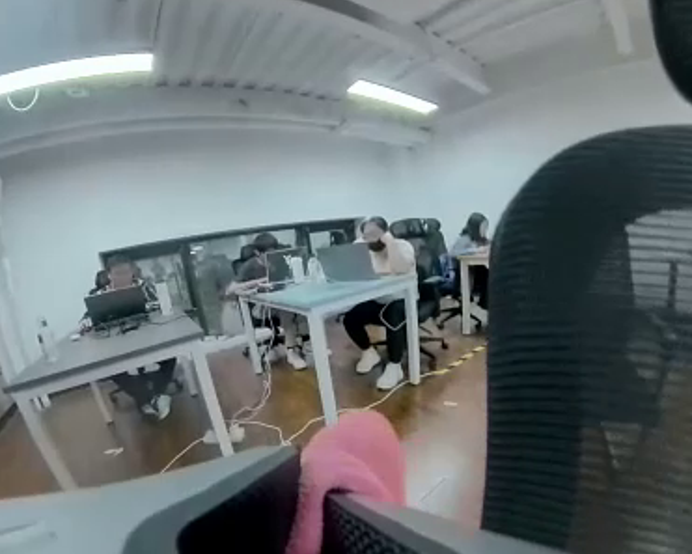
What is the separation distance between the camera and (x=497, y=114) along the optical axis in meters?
3.17

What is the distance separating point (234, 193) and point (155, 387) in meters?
2.38

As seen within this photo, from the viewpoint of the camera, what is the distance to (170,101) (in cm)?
230.4

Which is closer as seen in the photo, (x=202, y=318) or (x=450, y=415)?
(x=450, y=415)

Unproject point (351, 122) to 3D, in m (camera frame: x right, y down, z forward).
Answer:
(0.100, -1.963, 3.424)

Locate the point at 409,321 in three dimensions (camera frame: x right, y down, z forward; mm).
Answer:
(414, 284, 1806)

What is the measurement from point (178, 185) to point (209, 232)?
64.7 cm

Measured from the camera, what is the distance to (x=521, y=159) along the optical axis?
304.3 cm

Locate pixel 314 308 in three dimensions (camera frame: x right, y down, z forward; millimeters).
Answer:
(-148, 148, 1311)

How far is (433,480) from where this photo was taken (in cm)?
103.0

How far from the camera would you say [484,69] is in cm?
305.1

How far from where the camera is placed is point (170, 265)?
9.514 feet

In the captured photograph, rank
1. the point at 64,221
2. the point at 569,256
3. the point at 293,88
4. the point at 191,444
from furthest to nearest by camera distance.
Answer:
the point at 293,88, the point at 64,221, the point at 191,444, the point at 569,256

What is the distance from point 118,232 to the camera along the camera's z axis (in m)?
2.46

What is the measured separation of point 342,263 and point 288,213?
2.22 metres

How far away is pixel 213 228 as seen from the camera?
3105mm

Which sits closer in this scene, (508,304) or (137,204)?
(508,304)

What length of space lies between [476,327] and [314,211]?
2522 millimetres

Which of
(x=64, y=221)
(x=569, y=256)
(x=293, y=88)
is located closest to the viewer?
(x=569, y=256)

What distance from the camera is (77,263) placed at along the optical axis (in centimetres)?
219.5

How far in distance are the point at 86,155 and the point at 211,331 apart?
8.172ft

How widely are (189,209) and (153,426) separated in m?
2.35

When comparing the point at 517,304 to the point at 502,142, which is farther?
the point at 502,142
